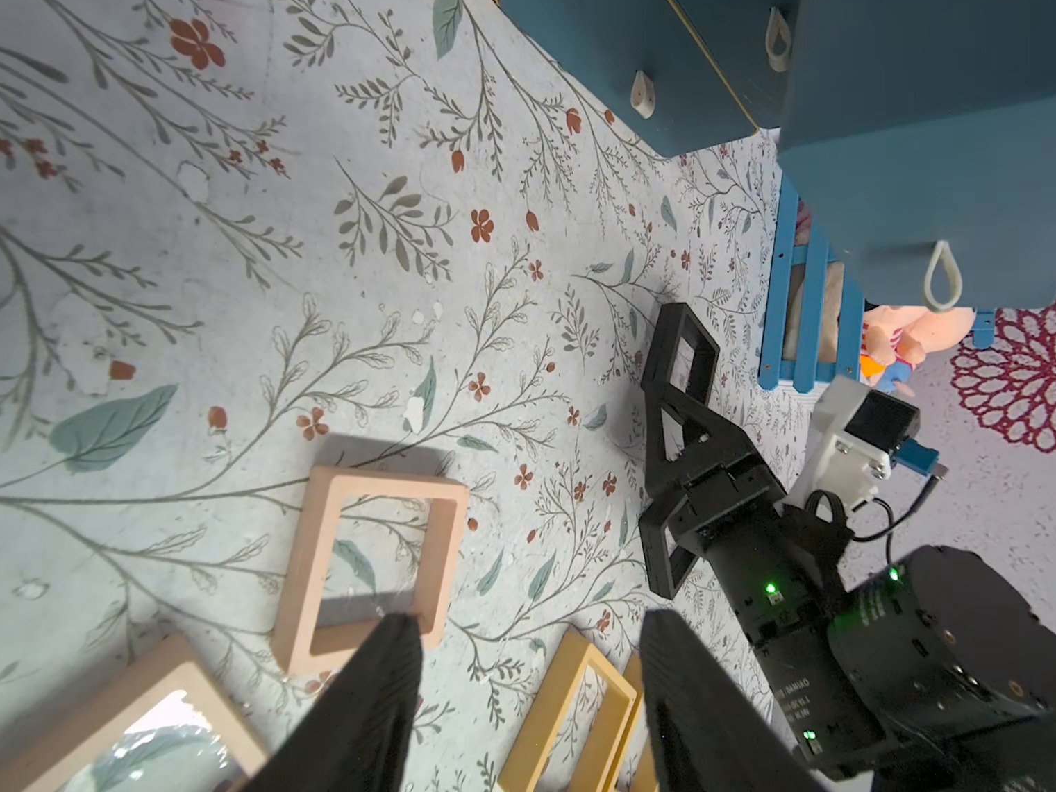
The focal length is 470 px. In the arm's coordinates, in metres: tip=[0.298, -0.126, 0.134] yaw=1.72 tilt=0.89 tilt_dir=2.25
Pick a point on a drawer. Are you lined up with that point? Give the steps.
Drawer: pixel (591, 9)
Spot straight below the gripper: (316, 501)
Gap right in the image ≈ 0.128 m
Gap up in the image ≈ 0.210 m
Image right, in the arm's axes = (cos(yaw), sin(yaw)) = (cos(1.72), sin(1.72)) = (-0.149, 0.989)
Image up, in the arm's axes = (-sin(yaw), cos(yaw)) = (-0.989, -0.149)
Move = gap right × image right + gap up × image up = 0.128 × (-0.149, 0.989) + 0.210 × (-0.989, -0.149) = (-0.227, 0.095) m
Target = tip + move = (0.298, -0.126) + (-0.227, 0.095) = (0.071, -0.031) m
Length of the move = √((-0.227)² + 0.095²) = 0.246 m
Lined up (within 0.02 m)? 0.246 ≥ 0.02, so no
